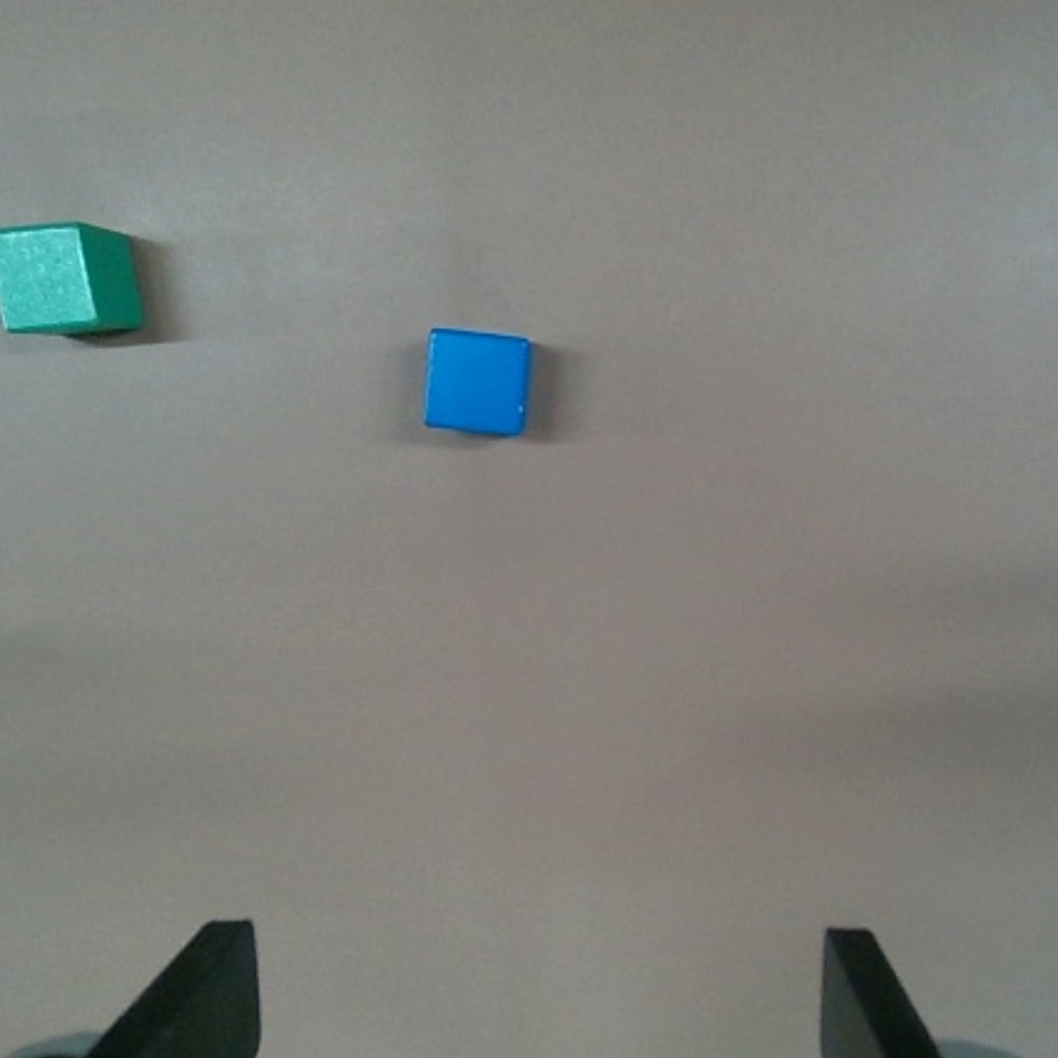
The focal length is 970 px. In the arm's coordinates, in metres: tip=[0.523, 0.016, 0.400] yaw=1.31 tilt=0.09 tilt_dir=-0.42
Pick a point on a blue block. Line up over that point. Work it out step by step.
Blue block: pixel (476, 372)
Where the gripper would land: (598, 561)
Offset right in the image ≈ -0.059 m
Offset up in the image ≈ 0.105 m
Image right, in the arm's axes = (cos(yaw), sin(yaw)) = (cos(1.31), sin(1.31)) = (0.258, 0.966)
Image up, in the arm's axes = (-sin(yaw), cos(yaw)) = (-0.966, 0.258)
Move = offset right × image right + offset up × image up = -0.059 × (0.258, 0.966) + 0.105 × (-0.966, 0.258) = (-0.117, -0.030) m
Target = tip + move = (0.523, 0.016) + (-0.117, -0.030) = (0.406, -0.014) m
Length of the move = √((-0.117)² + (-0.030)²) = 0.121 m
Lined up before moving (within 0.02 m)? 0.121 ≥ 0.02, so no
